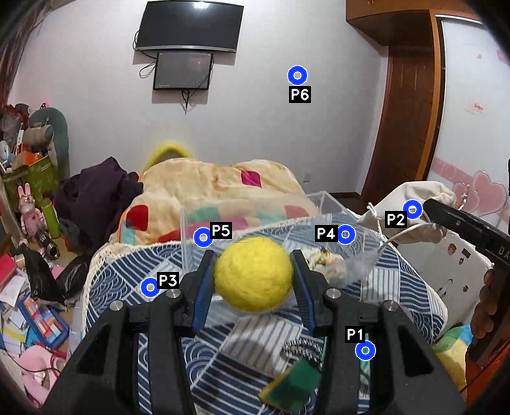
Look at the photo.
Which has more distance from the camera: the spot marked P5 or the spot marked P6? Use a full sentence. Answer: Measured from the camera, the farther of the spot marked P6 and the spot marked P5 is the spot marked P6.
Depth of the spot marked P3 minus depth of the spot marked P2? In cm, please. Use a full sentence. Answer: The difference in camera distance, the spot marked P3 minus the spot marked P2, is 10.2 cm.
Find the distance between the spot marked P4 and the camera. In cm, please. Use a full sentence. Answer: The spot marked P4 appears at a camera distance of 30.7 cm.
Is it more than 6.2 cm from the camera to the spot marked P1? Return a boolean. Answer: True
